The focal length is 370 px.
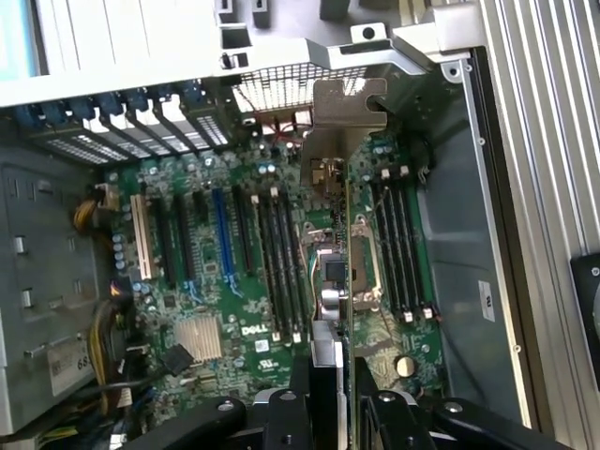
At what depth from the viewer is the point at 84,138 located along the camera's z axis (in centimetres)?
30.0

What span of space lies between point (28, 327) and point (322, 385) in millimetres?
243

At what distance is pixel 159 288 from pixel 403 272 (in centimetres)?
25.5

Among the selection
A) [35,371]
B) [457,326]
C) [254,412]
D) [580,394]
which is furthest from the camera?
[580,394]

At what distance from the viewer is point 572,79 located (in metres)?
0.421

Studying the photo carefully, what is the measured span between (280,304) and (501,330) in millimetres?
202

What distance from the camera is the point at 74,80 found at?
0.237 meters

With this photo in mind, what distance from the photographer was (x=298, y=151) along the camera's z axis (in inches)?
15.34

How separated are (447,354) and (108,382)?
318mm

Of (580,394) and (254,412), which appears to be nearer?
(254,412)

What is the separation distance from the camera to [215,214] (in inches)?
15.17

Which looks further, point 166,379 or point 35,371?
point 166,379

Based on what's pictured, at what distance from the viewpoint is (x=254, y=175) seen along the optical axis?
1.278ft

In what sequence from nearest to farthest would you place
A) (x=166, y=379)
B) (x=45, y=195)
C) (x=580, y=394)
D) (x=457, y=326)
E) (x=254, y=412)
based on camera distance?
(x=254, y=412)
(x=45, y=195)
(x=457, y=326)
(x=166, y=379)
(x=580, y=394)

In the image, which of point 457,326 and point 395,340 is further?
point 395,340

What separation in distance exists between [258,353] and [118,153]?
24.4 cm

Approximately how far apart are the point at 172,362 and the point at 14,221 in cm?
16.6

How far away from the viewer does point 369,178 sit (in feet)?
1.261

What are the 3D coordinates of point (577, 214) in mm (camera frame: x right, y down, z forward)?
(320, -18, 420)

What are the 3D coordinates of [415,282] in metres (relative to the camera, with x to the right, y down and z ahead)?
(0.122, 0.056, 0.386)

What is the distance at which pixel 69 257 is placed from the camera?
0.318 meters

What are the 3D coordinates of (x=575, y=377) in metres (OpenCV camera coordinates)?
(0.312, 0.167, 0.413)

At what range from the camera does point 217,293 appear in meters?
0.383
